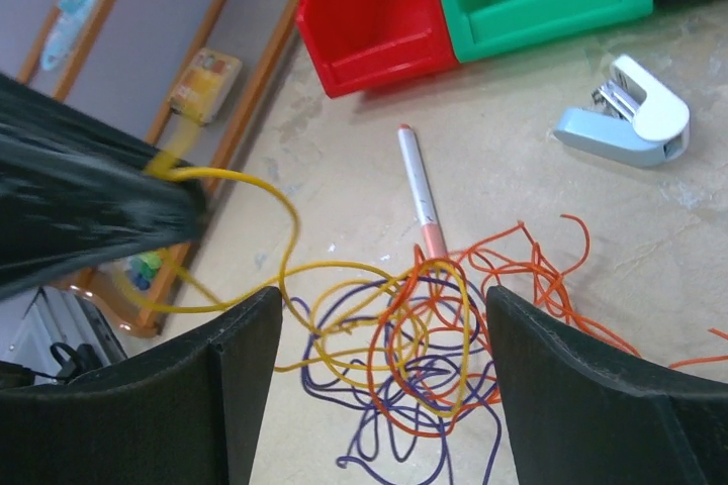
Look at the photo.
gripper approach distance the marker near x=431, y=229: 4.7 inches
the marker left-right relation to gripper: right
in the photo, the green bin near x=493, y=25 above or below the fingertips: above
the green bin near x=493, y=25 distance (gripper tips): 8.8 inches
